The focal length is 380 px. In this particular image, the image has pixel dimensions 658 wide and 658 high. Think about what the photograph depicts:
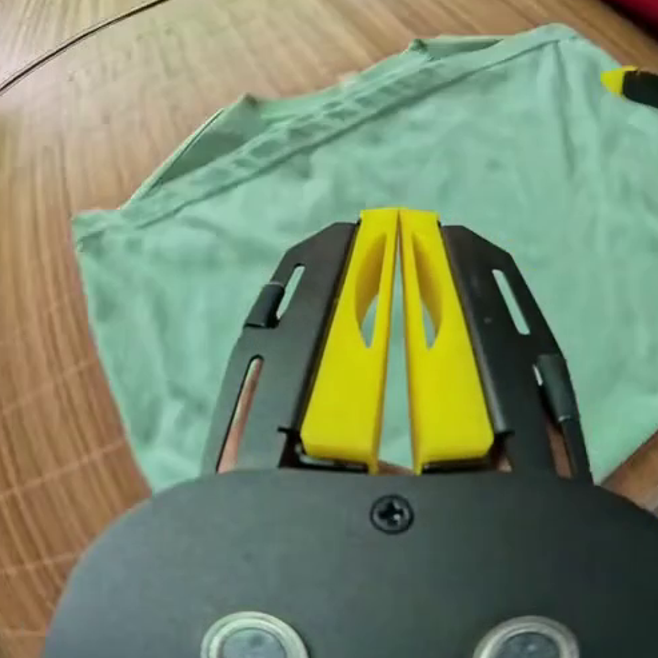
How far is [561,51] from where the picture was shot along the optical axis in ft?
1.017

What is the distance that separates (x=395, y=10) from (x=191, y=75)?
0.280 m

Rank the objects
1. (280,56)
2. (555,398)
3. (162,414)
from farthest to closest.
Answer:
1. (280,56)
2. (162,414)
3. (555,398)

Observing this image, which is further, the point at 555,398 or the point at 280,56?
the point at 280,56

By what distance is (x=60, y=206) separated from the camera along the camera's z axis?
0.354 metres

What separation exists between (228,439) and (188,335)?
0.808 feet

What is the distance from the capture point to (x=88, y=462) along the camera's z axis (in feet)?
0.997

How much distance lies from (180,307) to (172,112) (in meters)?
0.229

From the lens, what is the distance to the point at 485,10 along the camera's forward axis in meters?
0.349

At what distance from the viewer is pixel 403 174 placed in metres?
0.313

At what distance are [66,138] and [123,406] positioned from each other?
33.8 cm

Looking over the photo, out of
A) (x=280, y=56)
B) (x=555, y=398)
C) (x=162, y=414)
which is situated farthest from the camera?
(x=280, y=56)

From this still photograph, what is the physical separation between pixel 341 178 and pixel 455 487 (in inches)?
12.12

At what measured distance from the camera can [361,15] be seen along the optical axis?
1.193ft

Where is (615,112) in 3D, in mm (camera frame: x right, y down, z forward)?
(321, -225, 289)

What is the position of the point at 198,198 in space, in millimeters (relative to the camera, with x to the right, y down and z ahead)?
(-125, -115, 328)

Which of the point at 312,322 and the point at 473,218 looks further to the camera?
the point at 473,218

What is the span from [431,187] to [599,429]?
252mm

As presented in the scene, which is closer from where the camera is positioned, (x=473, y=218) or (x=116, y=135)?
(x=473, y=218)

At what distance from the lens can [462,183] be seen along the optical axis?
0.994 ft

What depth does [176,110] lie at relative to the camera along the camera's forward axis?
0.360 meters

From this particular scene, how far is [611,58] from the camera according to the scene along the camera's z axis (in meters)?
0.297

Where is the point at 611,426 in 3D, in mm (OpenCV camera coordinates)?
(217, 93, 248)
